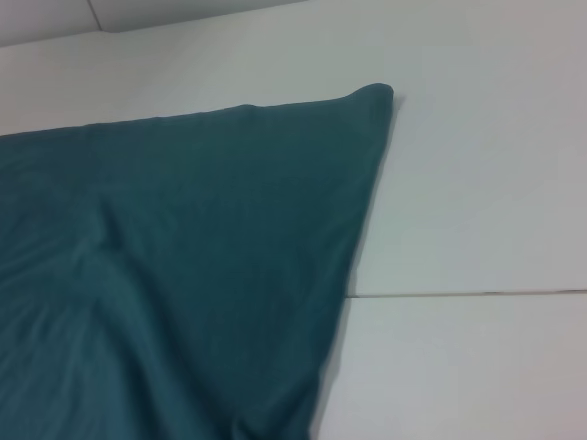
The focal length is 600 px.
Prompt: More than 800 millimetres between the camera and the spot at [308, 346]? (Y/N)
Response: N

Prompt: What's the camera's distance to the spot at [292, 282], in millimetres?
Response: 416

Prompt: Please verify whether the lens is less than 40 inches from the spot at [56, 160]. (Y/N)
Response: Y

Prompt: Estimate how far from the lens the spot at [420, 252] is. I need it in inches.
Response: 16.2

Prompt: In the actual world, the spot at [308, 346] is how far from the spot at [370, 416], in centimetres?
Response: 6.2

